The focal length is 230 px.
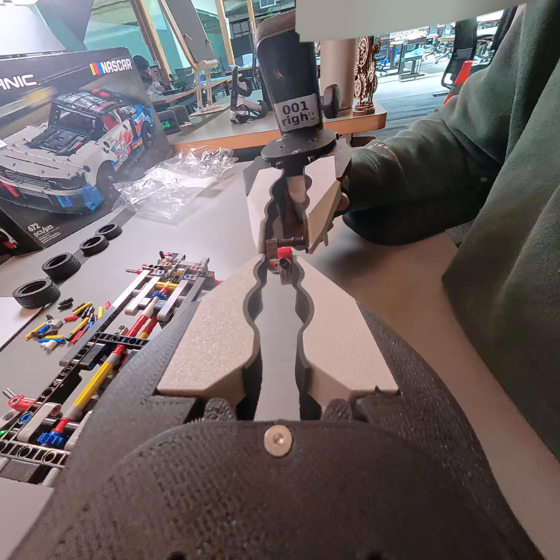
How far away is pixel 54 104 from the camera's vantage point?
42.5 centimetres

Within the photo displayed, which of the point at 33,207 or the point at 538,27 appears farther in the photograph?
the point at 33,207

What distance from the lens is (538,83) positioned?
194mm

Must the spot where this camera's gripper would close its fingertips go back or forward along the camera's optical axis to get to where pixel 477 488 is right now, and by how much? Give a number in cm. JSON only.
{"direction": "back", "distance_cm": 10.6}

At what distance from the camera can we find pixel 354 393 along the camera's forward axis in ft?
0.208

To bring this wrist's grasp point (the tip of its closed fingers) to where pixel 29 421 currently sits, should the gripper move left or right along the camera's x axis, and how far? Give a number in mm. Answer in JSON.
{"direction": "left", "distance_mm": 162}

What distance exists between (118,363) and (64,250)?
39.0 centimetres

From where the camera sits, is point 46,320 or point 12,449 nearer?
point 12,449

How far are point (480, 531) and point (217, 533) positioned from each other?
0.044 m

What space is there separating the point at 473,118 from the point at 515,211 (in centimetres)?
14.6

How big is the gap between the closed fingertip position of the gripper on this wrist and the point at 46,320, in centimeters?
35.0

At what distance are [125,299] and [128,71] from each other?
0.578m

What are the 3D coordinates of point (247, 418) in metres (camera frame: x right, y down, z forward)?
(-0.026, 0.109, 0.186)

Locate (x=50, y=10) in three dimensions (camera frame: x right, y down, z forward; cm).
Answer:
(-44.7, -52.4, 45.7)

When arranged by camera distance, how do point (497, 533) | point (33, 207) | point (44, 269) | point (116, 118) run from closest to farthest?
1. point (497, 533)
2. point (44, 269)
3. point (33, 207)
4. point (116, 118)

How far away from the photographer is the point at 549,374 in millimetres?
147

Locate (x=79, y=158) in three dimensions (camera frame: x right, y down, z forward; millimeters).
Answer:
(-402, -243, 472)

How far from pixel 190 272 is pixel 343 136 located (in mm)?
611

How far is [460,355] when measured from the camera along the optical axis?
0.199 m

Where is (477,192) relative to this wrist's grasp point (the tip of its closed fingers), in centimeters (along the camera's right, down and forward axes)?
(25.8, -9.9, 15.3)

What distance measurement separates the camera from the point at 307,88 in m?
0.205

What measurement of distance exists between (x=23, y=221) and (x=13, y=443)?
1.513 feet

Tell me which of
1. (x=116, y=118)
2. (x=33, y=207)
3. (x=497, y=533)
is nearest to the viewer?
(x=497, y=533)

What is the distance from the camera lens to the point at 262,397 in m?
0.198

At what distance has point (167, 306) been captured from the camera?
0.753 feet

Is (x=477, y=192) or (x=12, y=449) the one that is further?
(x=477, y=192)

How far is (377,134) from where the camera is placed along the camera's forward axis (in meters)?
2.921
